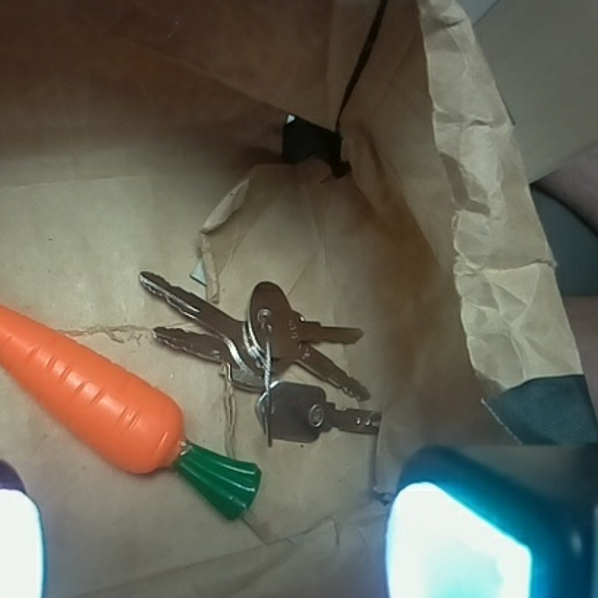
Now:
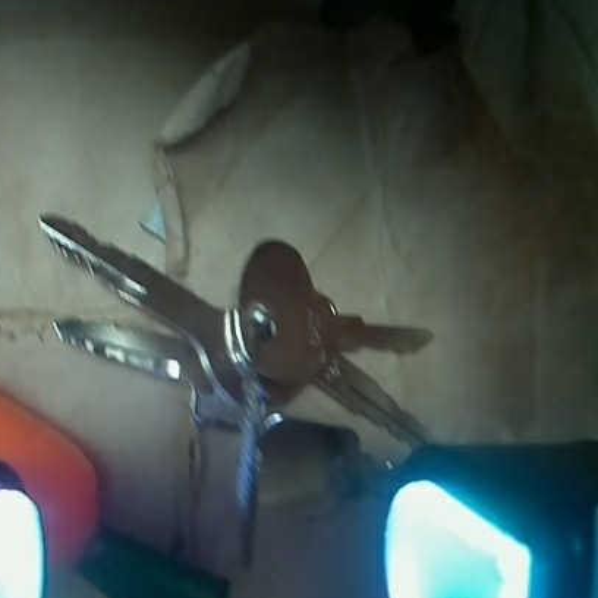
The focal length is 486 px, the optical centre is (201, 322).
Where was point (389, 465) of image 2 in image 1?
[345, 409]
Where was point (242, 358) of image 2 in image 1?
[254, 347]
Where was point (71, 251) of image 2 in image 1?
[157, 290]
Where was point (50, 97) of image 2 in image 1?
[136, 206]
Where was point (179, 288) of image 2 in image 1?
[216, 309]
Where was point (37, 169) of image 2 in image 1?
[131, 246]
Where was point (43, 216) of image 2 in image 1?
[141, 271]
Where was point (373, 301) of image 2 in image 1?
[325, 314]
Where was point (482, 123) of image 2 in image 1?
[374, 212]
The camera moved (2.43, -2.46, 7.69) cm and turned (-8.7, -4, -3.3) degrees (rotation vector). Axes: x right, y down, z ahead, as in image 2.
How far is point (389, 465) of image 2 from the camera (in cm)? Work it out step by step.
In image 1: (345, 409)
Lens distortion: small
With the camera's turn undone = (345, 409) rotated by (8.7, 4, 3.3) degrees = (377, 345)
Parallax in y = 345 - 465 = -120 px
Pixels from centre = 345 - 322 = 23 px
Depth = (focal length * move down - pixels from centre * move ahead) / parallax = (486 * (-2.46) - 23 * 7.69) / (-120) = (-1195.56 - 176.87) / (-120) = -1372.43 / (-120) = 11.4 cm
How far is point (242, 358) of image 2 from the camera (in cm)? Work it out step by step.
In image 1: (254, 347)
Lens distortion: small
With the camera's turn undone = (254, 347) rotated by (8.7, 4, 3.3) degrees = (290, 277)
Parallax in y = 277 - 358 = -81 px
Pixels from centre = 277 - 322 = -45 px
Depth = (focal length * move down - pixels from centre * move ahead) / parallax = (486 * (-2.46) - (-45) * 7.69) / (-81) = (-1195.56 - (-346.05)) / (-81) = -849.51 / (-81) = 10.5 cm
